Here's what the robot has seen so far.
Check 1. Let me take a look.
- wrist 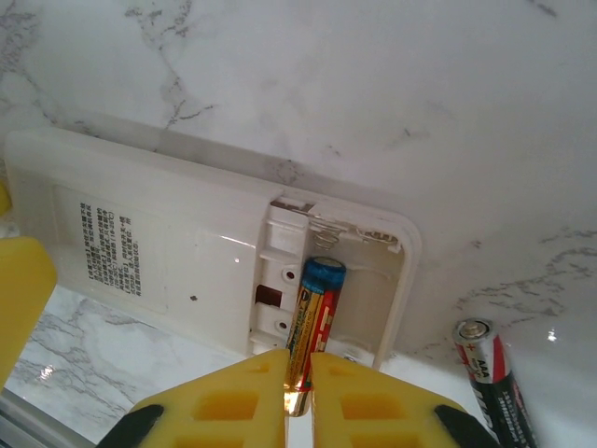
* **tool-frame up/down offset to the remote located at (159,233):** Up by 1.2 in
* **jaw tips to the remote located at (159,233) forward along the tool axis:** 0.7 in
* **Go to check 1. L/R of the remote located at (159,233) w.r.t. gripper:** Left
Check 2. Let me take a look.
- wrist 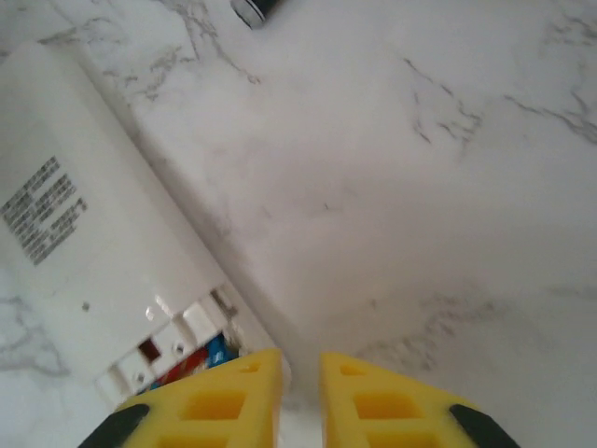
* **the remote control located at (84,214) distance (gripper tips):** 2.8 in
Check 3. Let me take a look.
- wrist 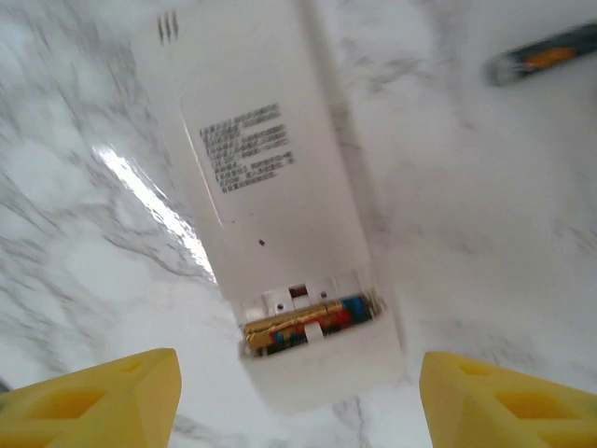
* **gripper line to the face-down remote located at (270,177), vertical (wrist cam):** Up by 1.5 in
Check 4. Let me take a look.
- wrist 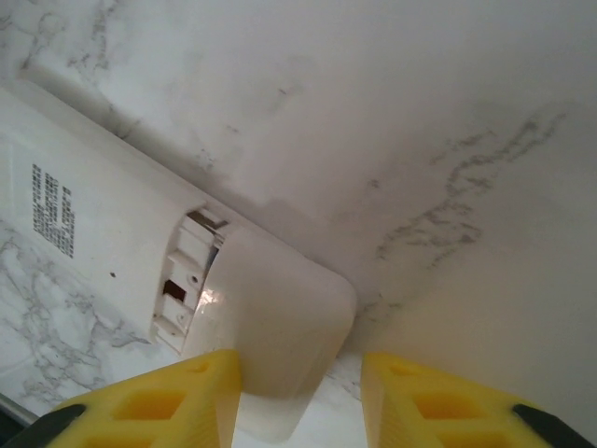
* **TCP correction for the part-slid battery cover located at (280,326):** Left by 0.2 in, then up by 0.6 in
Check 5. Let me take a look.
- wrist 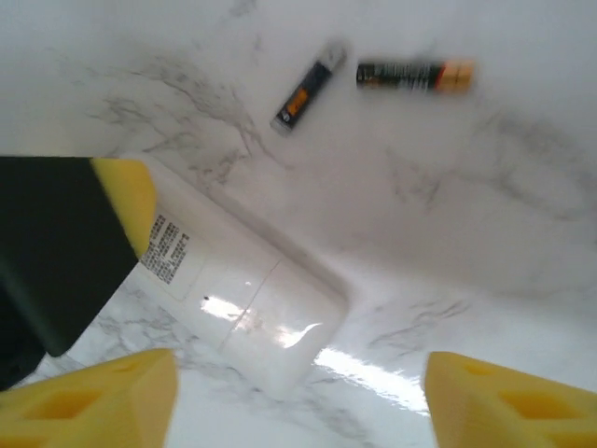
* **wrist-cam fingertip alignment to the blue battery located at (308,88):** Right by 0.1 in, then up by 2.4 in
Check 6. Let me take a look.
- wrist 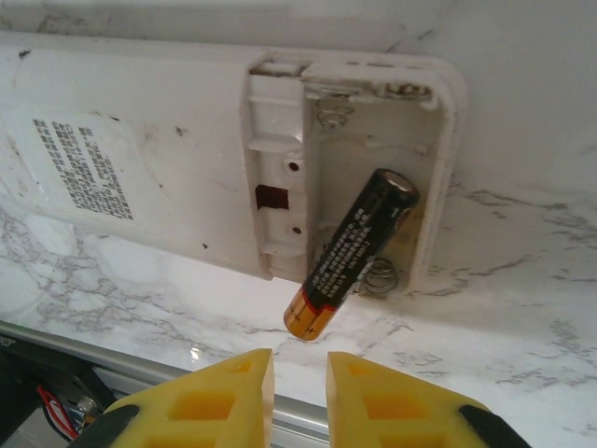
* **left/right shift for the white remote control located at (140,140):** Left by 1.3 in
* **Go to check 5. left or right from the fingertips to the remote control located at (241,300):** Left
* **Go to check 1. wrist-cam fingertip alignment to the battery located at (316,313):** Right by 0.1 in, then up by 0.6 in
